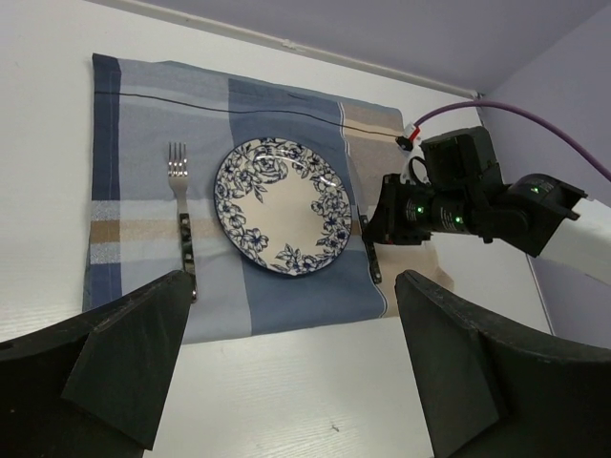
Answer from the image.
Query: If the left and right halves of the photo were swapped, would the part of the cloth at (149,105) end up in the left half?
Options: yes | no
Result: no
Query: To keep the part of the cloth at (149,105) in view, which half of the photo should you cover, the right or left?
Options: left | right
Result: right
